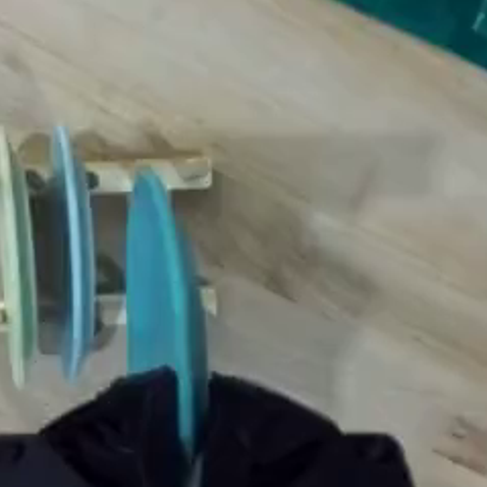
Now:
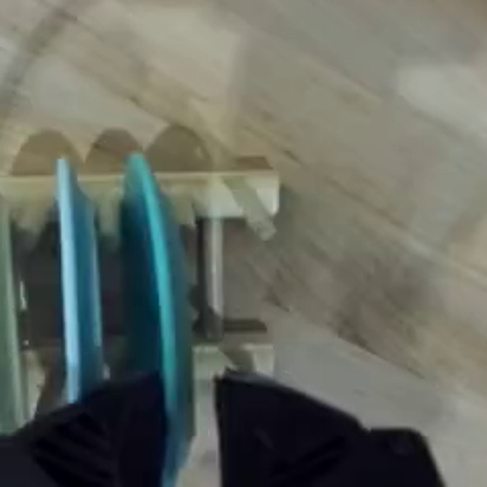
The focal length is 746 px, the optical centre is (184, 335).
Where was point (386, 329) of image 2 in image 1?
[302, 282]
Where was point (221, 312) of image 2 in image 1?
hidden
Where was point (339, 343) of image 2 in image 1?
[267, 295]
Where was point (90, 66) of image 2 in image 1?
[69, 87]
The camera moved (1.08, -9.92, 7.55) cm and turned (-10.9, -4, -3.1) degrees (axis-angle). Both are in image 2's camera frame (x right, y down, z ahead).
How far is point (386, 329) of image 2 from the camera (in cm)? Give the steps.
Same point in image 1: (302, 282)
Lens distortion: small
Without the rotation = (302, 282) rotated by (10.9, 4, 3.1) degrees = (368, 142)
Disparity in y = 142 - 329 = -187 px
Pixels from centre = 142 - 335 = -193 px
Depth = (focal length * move down - pixels from centre * move ahead) / disparity = (746 * (-9.92) - (-193) * 7.55) / (-187) = (-7400.32 - (-1457.15)) / (-187) = -5943.17 / (-187) = 31.8 cm
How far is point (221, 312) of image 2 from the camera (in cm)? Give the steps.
Same point in image 1: hidden, so can't triangulate
Depth by eye: about 30.8 cm
